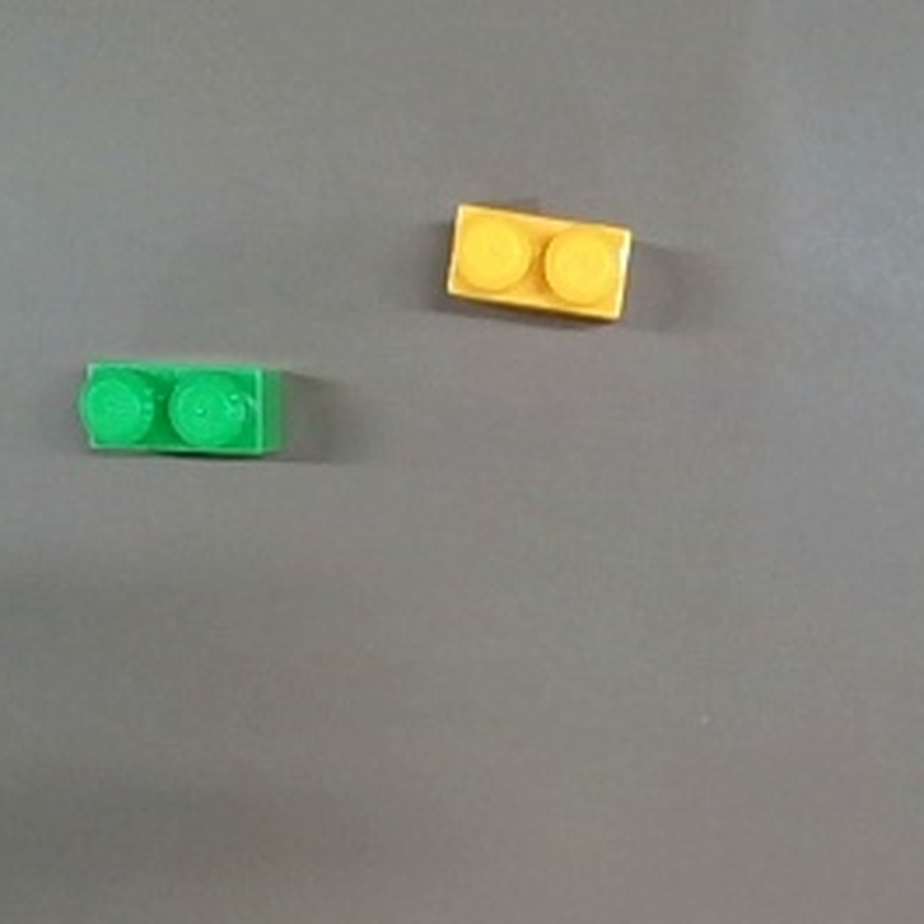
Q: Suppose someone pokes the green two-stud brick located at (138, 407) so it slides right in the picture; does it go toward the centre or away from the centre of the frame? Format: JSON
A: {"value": "toward the centre"}
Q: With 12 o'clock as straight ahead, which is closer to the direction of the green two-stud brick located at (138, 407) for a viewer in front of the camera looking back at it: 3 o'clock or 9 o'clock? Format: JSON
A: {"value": "3 o'clock"}
